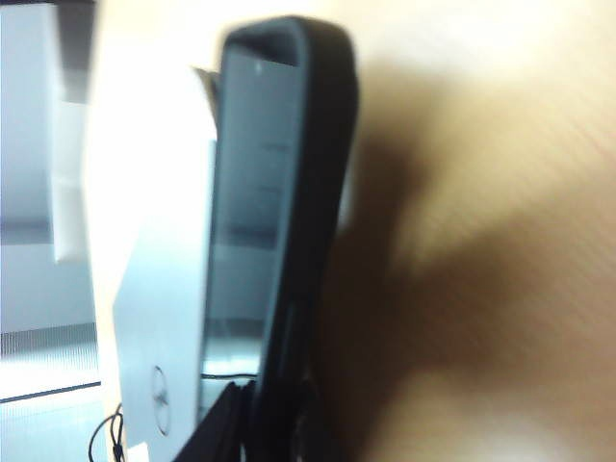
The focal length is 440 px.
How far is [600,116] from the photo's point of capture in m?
0.071

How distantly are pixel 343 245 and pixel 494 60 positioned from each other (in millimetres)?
61

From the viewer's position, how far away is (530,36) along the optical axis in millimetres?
79

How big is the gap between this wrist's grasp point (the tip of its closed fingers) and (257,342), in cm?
2.7

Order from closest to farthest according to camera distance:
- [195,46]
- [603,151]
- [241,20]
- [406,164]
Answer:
[603,151], [406,164], [241,20], [195,46]

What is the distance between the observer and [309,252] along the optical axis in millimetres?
86

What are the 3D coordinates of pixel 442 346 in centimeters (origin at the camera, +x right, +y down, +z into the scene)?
(2.9, 2.6, 9.8)

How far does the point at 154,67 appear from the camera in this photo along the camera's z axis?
0.273 m

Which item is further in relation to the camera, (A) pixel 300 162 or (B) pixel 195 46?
(B) pixel 195 46

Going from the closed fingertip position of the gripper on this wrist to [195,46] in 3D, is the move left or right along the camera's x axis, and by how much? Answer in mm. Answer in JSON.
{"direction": "left", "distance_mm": 48}

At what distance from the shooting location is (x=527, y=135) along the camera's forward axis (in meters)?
0.080

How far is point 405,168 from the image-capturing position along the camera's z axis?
10.4 centimetres

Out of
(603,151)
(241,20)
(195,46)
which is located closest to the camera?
(603,151)

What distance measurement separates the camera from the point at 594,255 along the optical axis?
0.235 ft

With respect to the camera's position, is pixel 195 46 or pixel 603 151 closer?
pixel 603 151

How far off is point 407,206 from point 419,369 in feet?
0.126

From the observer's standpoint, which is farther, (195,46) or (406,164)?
(195,46)

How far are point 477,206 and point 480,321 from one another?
0.023 m

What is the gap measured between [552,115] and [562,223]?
0.019m

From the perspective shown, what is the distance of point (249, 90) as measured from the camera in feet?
0.353

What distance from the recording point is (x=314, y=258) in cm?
8.7

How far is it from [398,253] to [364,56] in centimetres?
5.1

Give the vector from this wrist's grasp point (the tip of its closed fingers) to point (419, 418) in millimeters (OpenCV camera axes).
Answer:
(34, 8, 9)

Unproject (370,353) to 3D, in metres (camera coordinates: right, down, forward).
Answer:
(0.015, 0.033, 0.118)

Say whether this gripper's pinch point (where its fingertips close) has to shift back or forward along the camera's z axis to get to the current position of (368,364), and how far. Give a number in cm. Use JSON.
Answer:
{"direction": "forward", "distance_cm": 2.3}

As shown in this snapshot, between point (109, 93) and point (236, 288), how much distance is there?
349mm

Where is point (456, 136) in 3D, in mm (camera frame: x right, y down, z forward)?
(30, -19, 91)
